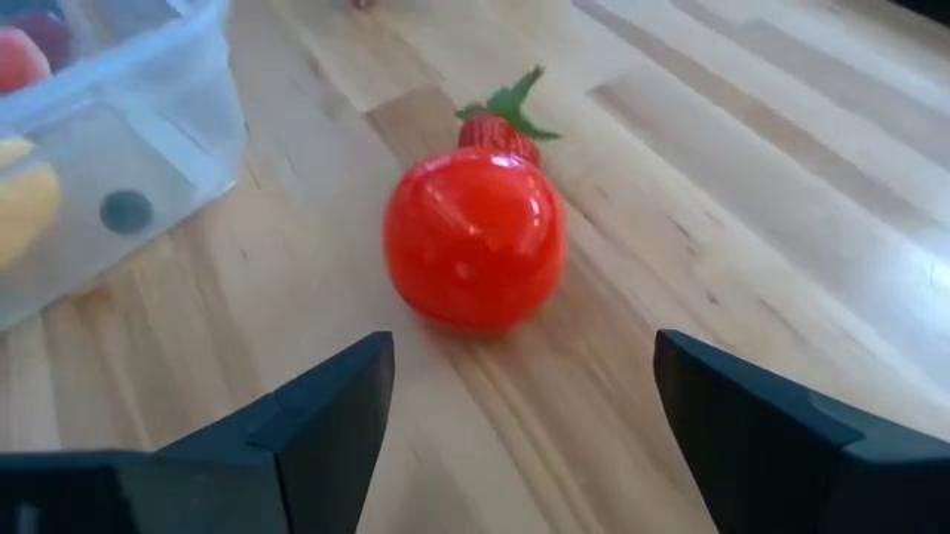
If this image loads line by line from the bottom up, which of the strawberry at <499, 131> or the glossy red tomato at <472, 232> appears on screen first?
The glossy red tomato.
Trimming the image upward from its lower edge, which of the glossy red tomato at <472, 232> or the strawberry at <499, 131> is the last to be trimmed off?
The strawberry.
